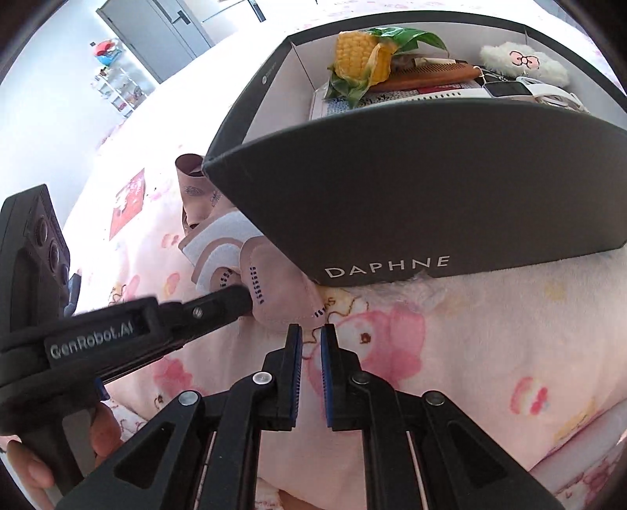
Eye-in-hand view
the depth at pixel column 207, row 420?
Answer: 6.4 centimeters.
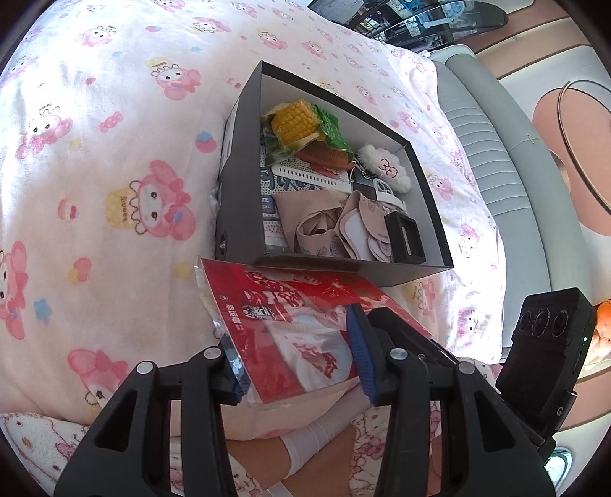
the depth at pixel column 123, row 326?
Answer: 15.1 centimeters.
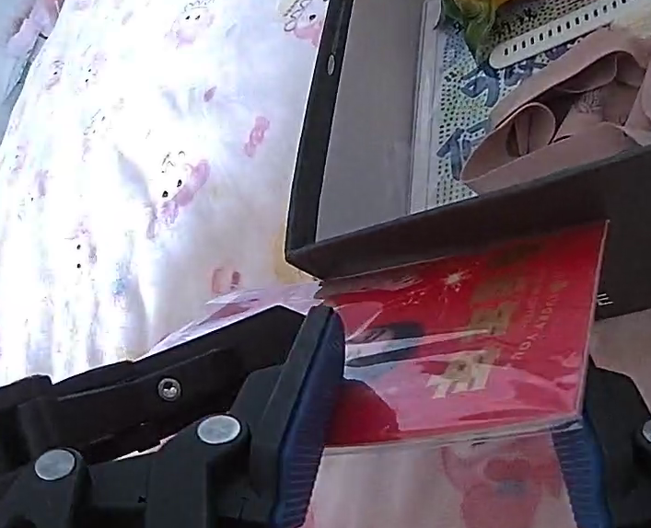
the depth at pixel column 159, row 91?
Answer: 60.1 centimeters.
